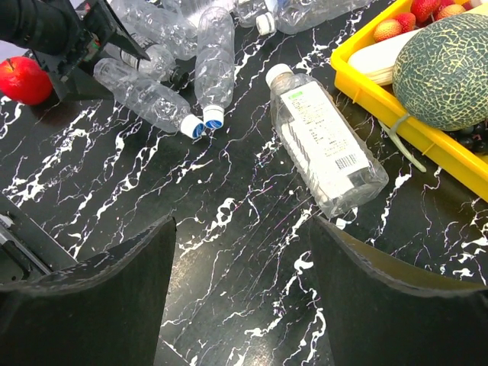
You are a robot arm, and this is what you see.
Is the white cap at (278, 69) beyond where the jaws end up after a 62 centimeters advance along their pointing direction?
No

gripper has to go left to reach the labelled bottle at (341, 171)?
No

how far forward must the claw go to be level with the white-capped bottle at (214, 66)
Roughly 34.7 centimeters

I want to know how far the labelled bottle at (341, 171) is from the camera.
Roughly 34.4 centimeters

Determine whether the white cap at (278, 69) is positioned to the right of the gripper in the frame.
Yes

